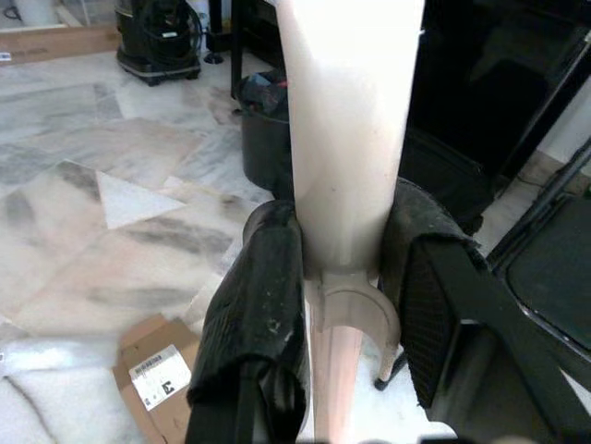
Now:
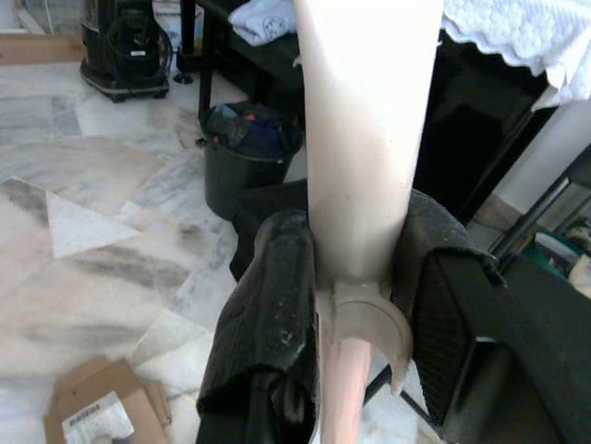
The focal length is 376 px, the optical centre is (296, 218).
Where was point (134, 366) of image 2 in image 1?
[188, 324]
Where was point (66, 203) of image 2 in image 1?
[114, 180]
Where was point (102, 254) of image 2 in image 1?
[151, 225]
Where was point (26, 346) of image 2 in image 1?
[91, 307]
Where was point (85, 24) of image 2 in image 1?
[119, 11]
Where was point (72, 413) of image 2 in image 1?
[137, 363]
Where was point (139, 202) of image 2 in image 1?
[181, 176]
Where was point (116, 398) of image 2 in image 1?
[175, 349]
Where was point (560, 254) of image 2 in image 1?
out of view
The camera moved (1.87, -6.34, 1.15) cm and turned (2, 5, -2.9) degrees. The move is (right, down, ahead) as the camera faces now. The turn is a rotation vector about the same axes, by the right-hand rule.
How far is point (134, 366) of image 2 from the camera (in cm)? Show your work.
In image 1: (188, 324)
Lens distortion: small
Corrected for the turn = (188, 324) rotated by (-2, -5, 2.9) degrees = (144, 335)
Disparity in y = 335 - 366 = -31 px
Pixels from centre = 335 - 218 = 117 px
Depth = (focal length * move down - pixels from centre * move ahead) / disparity = (376 * (-6.34) - 117 * 1.15) / (-31) = (-2383.84 - 134.55) / (-31) = -2518.39 / (-31) = 81.2 cm
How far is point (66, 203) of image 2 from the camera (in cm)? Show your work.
In image 1: (114, 180)
Lens distortion: small
Corrected for the turn = (114, 180) rotated by (-2, -5, 2.9) degrees = (74, 181)
Disparity in y = 181 - 203 = -22 px
Pixels from centre = 181 - 218 = -37 px
Depth = (focal length * move down - pixels from centre * move ahead) / disparity = (376 * (-6.34) - (-37) * 1.15) / (-22) = (-2383.84 - (-42.55)) / (-22) = -2341.29 / (-22) = 106.4 cm
